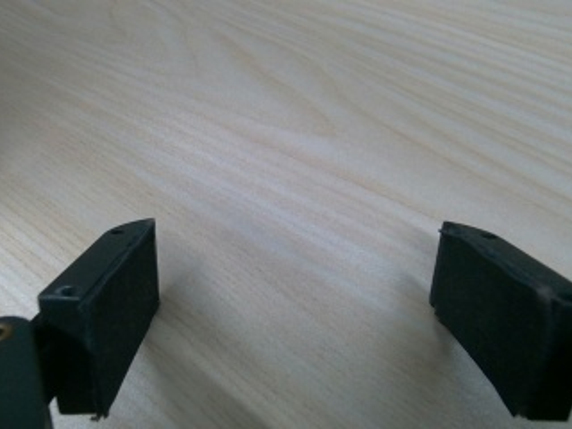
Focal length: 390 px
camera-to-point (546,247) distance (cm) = 11.7
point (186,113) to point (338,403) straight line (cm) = 10.3
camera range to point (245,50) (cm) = 15.3
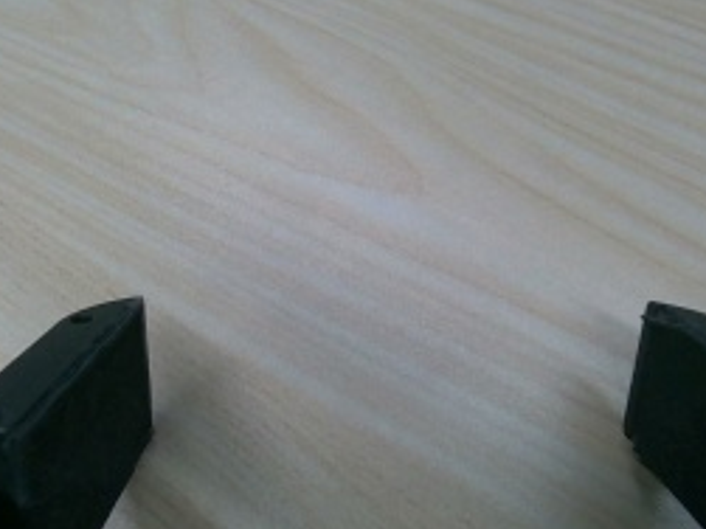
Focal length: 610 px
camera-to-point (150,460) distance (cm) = 9.6
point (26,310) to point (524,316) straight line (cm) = 9.1
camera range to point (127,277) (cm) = 11.4
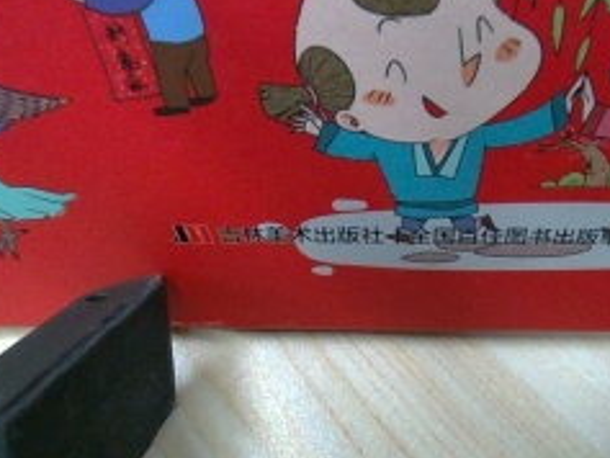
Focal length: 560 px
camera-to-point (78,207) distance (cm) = 7.9
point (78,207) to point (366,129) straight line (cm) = 4.0
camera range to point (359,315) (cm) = 8.6
